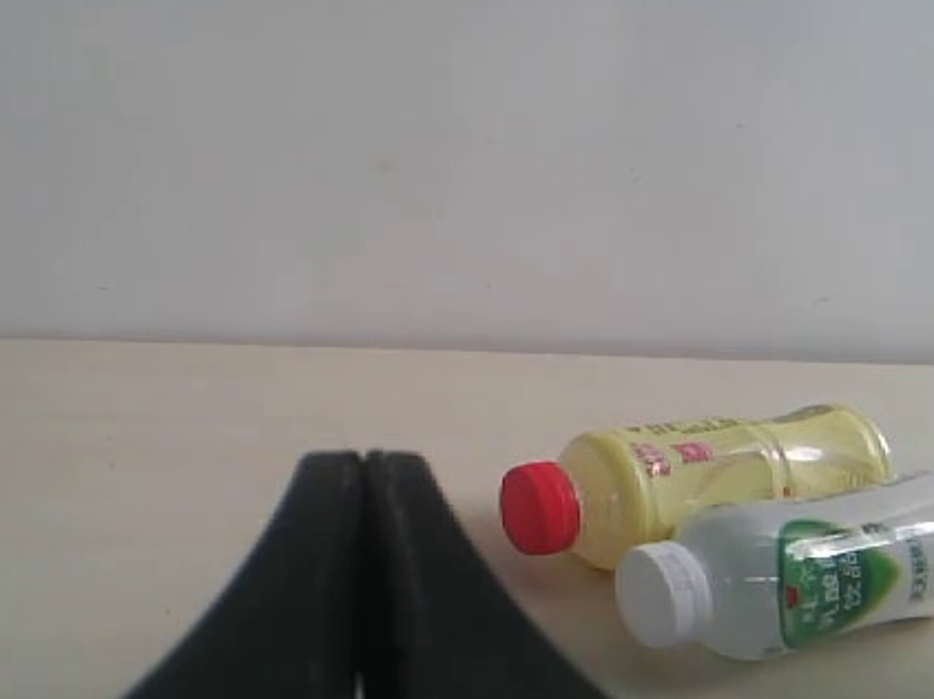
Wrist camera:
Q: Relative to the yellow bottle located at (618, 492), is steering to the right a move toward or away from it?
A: toward
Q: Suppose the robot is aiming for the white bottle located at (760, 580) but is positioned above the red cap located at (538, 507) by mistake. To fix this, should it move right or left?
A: right
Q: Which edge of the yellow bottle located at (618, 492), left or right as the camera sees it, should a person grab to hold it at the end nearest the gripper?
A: left
